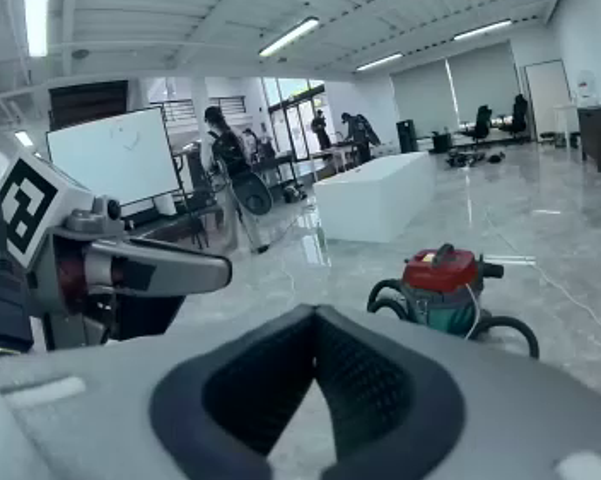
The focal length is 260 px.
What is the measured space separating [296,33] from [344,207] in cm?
260.7

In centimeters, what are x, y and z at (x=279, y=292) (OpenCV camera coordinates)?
(-15.4, 38.3, 188.9)

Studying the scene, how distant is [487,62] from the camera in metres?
3.981

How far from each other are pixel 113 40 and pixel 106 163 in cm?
180.7

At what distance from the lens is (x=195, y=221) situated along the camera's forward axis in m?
3.915

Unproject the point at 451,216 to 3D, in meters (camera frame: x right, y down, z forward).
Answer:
(1.469, -0.183, 2.274)

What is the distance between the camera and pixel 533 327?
0.912 m

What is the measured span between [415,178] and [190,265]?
2.714 meters

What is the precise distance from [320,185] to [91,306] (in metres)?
2.327

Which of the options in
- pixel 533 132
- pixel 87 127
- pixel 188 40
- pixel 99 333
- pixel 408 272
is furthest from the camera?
pixel 533 132

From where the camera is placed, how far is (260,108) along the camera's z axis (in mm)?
5274

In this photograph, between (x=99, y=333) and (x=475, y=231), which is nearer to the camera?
(x=99, y=333)

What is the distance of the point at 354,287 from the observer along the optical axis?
1.696 meters

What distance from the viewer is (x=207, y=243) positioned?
3.391 m

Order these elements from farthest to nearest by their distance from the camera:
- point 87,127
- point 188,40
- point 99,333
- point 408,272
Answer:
point 188,40 → point 87,127 → point 408,272 → point 99,333

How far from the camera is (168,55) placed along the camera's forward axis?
3.182 metres

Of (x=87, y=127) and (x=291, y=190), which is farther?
(x=291, y=190)

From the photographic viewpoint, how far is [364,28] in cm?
355.3

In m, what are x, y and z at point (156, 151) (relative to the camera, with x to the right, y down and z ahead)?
(-1.498, -0.847, 2.347)

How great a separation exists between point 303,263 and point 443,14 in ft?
16.879

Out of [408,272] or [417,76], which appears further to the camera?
[417,76]

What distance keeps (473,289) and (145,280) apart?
974 mm

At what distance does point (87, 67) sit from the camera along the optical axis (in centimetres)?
247.1
